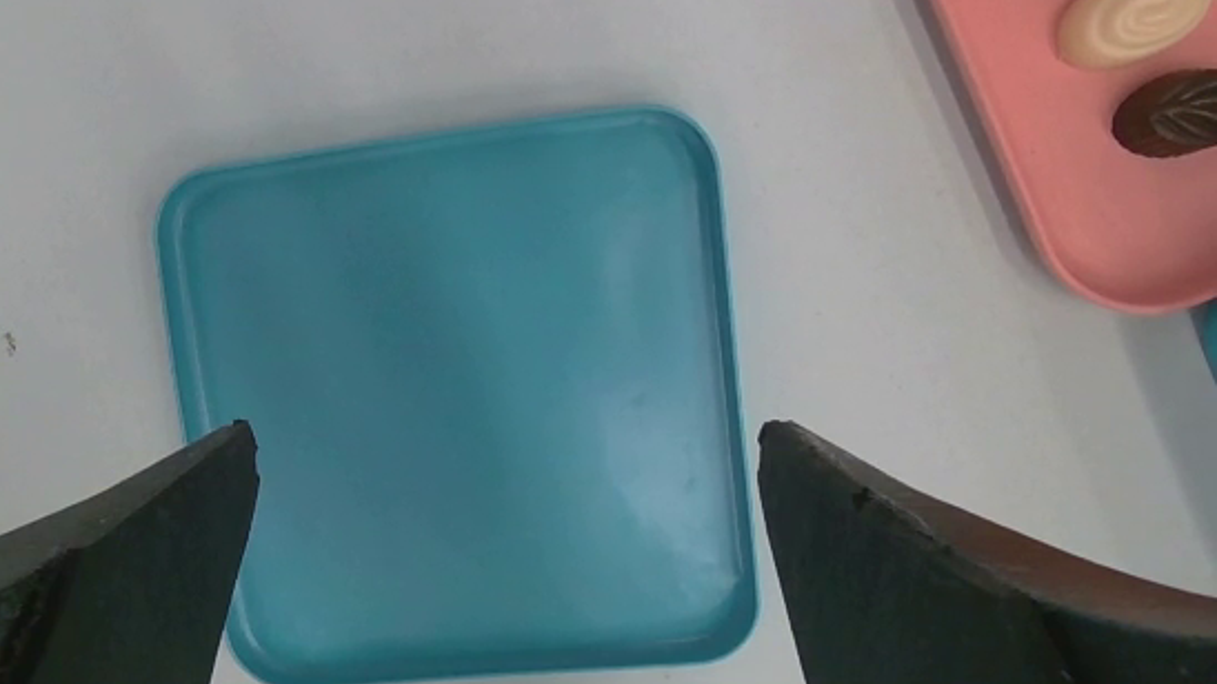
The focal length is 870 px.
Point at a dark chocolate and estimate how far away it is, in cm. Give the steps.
Position in the image: (1164, 121)
Edge pixels: (1164, 76), (1164, 156)
Size in the image = 156 − 76 = 80 px
Real size ≈ 2.3 cm
Depth = focal length × real size / size in the image = 870 × 2.3 / 80 = 25.0 cm
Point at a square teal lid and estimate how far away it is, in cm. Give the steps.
Position in the image: (465, 332)
Edge pixels: (189, 435), (737, 377)
Size in the image = √((737 − 189)² + (435 − 377)²) = 551 px
Real size ≈ 19.2 cm
Depth = focal length × real size / size in the image = 870 × 19.2 / 551 = 30.3 cm
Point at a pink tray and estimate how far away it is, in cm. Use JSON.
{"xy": [1120, 220], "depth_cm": 26.7}
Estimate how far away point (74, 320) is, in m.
0.309
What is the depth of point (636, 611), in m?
0.306
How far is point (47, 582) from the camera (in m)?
0.084
